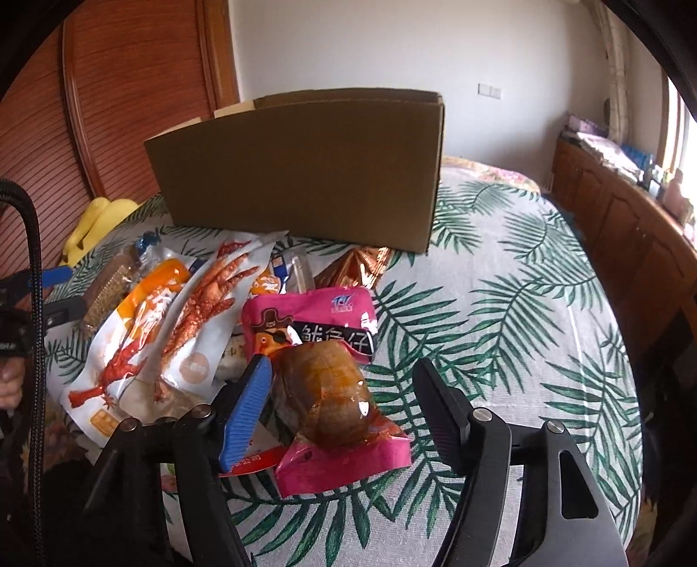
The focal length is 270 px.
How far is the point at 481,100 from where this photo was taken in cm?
132.7

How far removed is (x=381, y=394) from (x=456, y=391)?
60 mm

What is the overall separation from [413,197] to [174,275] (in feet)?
0.66

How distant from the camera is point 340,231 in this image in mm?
225

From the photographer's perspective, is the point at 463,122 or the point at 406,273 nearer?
the point at 406,273

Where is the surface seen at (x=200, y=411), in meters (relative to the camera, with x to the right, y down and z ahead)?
(-0.045, 0.039, 0.070)

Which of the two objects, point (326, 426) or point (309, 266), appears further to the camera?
point (309, 266)

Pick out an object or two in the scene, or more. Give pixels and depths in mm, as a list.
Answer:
- bench [522, 306]: 168 mm

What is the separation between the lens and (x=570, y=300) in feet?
0.54

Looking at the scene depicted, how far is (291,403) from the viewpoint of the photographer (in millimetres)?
112

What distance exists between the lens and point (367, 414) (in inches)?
3.97

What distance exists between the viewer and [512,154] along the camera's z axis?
1516 mm

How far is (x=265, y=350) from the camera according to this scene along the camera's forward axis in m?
0.13

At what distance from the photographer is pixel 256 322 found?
14.0 centimetres

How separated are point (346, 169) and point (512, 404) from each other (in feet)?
0.62

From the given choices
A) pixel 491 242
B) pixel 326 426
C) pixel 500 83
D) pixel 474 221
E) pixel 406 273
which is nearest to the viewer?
pixel 326 426

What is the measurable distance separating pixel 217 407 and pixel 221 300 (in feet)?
0.33

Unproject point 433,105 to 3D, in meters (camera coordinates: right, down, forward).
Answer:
(0.056, -0.112, 0.129)
